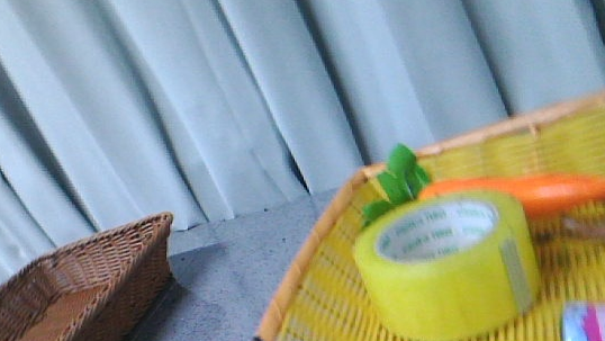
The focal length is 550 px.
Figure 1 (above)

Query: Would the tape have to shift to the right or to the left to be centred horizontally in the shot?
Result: left
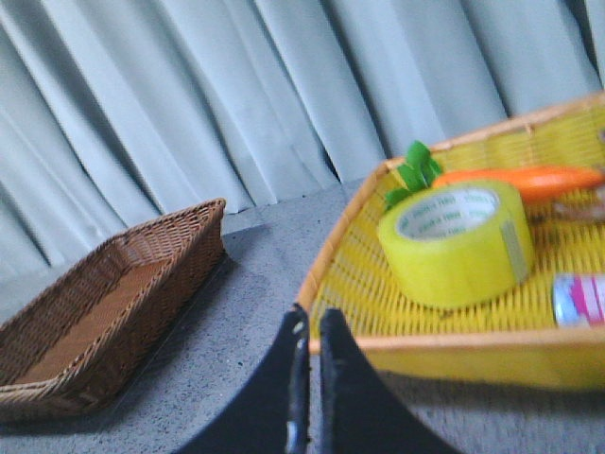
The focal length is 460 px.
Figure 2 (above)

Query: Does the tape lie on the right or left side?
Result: right
